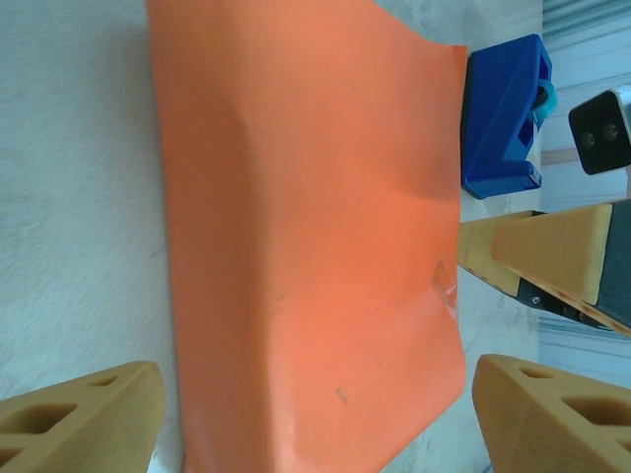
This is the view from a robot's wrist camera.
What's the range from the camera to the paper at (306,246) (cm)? 13.8
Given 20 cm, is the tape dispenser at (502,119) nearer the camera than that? No.
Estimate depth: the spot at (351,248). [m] 0.155
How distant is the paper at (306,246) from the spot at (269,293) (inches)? 0.8
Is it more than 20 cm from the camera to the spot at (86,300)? No.
